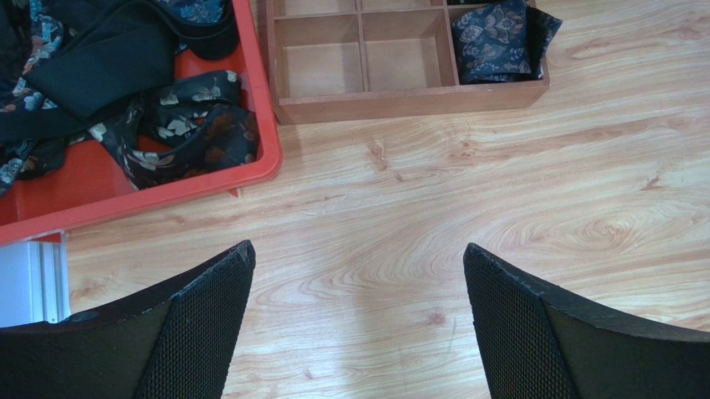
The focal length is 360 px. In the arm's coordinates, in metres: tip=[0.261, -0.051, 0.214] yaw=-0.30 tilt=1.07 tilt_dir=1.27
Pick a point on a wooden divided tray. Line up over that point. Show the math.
Wooden divided tray: at (363, 59)
Where the gripper would land: (359, 264)
Error right in the picture ≈ 0.002 m
Error up in the picture ≈ 0.193 m
Picture right, in the arm's axes = (cos(yaw), sin(yaw)) = (cos(-0.30), sin(-0.30)) = (0.955, -0.296)
Picture up, in the arm's axes = (-sin(yaw), cos(yaw)) = (0.296, 0.955)
Move = error right × picture right + error up × picture up = 0.002 × (0.955, -0.296) + 0.193 × (0.296, 0.955) = (0.059, 0.184) m
Goal = tip + move = (0.261, -0.051) + (0.059, 0.184) = (0.320, 0.133) m
Distance to move = √(0.059² + 0.184²) = 0.193 m
Lined up already (within 0.02 m)? 0.193 ≥ 0.02, so no
